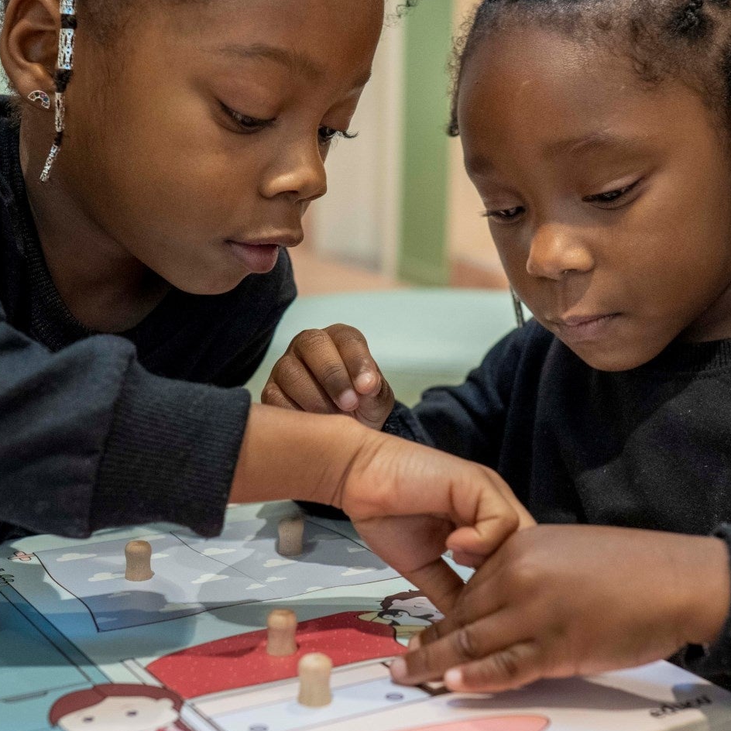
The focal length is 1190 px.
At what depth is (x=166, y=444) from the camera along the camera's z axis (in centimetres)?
55

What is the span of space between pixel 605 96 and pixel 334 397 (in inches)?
10.6

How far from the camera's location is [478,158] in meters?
0.78

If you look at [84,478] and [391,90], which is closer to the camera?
[84,478]

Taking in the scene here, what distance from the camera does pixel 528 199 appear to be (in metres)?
0.76

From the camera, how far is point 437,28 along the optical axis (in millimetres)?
3702

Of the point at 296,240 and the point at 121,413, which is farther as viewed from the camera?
the point at 296,240

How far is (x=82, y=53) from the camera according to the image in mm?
746

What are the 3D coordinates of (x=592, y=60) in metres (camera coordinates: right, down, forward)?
(0.14, -0.19, 0.74)

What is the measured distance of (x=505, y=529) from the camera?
23.0 inches

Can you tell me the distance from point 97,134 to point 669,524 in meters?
0.46

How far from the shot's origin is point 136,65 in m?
0.72

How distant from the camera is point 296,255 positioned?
5.13 m

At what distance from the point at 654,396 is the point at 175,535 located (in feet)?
1.13

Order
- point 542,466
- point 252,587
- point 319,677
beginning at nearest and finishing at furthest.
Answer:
point 319,677
point 252,587
point 542,466

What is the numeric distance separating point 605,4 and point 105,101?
33 centimetres

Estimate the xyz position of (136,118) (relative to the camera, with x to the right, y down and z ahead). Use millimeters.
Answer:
(-141, -152, 726)

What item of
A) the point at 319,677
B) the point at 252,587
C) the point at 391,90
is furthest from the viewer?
the point at 391,90

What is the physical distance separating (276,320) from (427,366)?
1.21ft

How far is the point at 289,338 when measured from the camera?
1.45m

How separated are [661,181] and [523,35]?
5.2 inches

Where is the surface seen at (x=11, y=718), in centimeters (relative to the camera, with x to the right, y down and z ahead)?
(-15, 15, 51)
